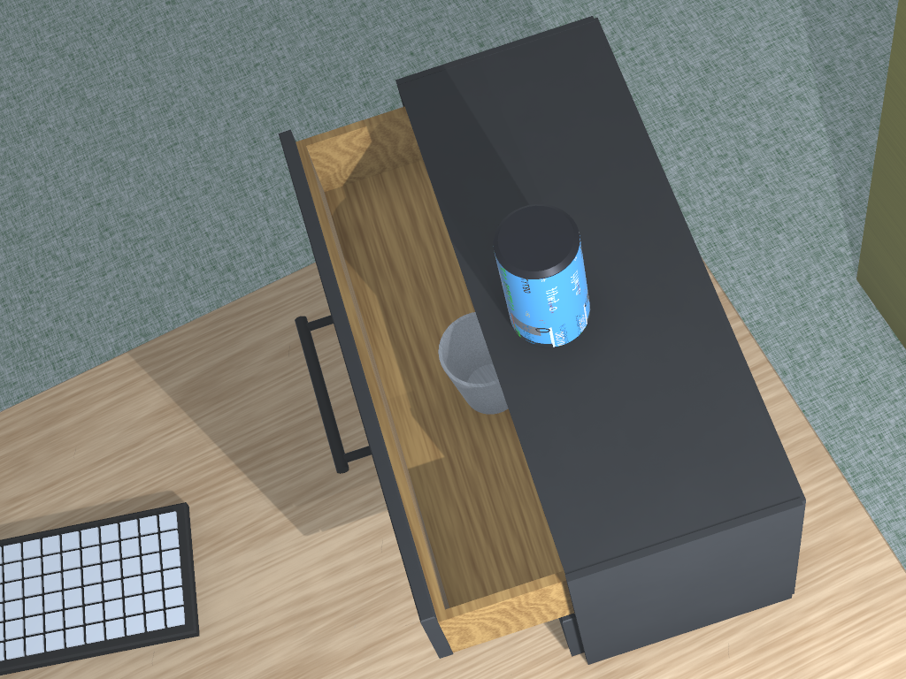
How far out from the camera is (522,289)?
123.8 cm

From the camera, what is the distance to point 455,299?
1.48 m

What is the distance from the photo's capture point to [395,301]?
1.49 metres

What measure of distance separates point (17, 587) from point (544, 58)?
690mm

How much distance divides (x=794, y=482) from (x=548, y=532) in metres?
0.22

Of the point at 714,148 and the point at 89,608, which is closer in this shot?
the point at 89,608

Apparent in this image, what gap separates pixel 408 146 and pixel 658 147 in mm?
987

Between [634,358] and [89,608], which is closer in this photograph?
[634,358]

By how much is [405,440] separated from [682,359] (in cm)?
26.4

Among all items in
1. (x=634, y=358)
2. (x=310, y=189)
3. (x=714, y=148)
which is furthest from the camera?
(x=714, y=148)

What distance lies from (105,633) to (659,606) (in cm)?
51.2

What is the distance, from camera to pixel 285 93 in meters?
2.59

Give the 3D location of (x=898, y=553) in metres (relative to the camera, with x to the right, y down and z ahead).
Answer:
(0.577, 0.277, 2.104)

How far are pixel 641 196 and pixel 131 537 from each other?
1.883 ft

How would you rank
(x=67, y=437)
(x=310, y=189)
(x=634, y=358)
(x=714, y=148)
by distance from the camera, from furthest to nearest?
(x=714, y=148)
(x=67, y=437)
(x=310, y=189)
(x=634, y=358)

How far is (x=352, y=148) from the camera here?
1.50m

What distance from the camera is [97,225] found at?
2.52m

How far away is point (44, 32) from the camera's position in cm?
272.4

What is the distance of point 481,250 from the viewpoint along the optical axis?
1.37 meters

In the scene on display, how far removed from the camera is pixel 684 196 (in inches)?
94.38

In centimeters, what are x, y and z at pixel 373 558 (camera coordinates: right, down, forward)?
(-7.3, 20.2, 149.8)

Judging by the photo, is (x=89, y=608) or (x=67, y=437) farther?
(x=67, y=437)

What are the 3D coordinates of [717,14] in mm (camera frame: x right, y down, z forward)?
(414, -508, 2541)
